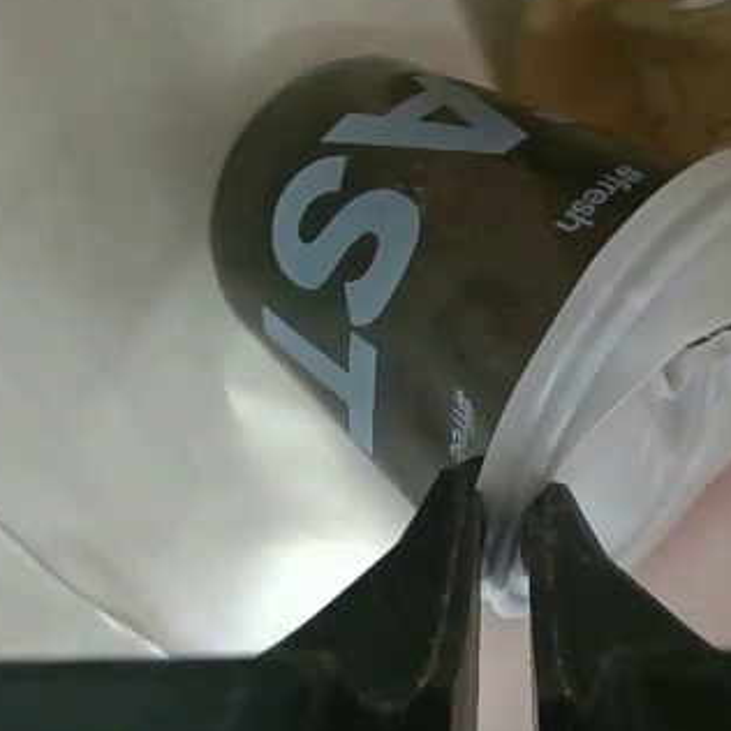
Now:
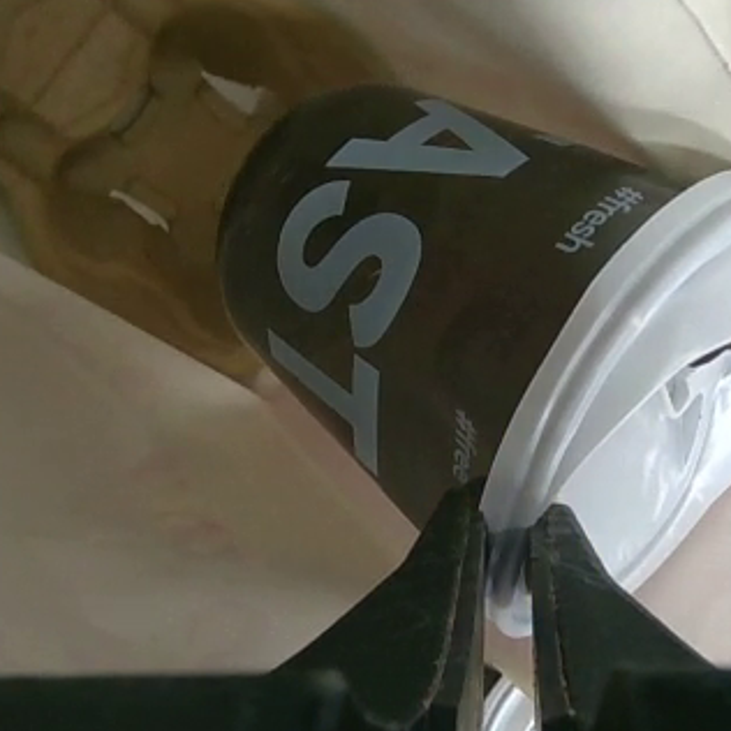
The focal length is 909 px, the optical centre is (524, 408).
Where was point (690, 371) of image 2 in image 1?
moved
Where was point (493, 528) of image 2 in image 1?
moved
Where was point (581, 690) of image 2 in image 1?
on the gripper
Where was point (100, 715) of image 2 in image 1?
on the gripper
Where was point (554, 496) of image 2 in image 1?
moved
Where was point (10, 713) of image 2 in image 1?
on the gripper
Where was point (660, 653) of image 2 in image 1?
on the gripper
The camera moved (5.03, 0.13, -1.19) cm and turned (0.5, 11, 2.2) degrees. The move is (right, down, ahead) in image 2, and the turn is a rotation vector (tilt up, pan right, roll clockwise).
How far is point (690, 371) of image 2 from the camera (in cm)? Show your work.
Same point in image 1: it moved, so can't triangulate
Depth ≈ 15.2 cm
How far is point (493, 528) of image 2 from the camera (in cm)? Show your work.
Same point in image 1: it moved, so can't triangulate
Depth ≈ 13.2 cm
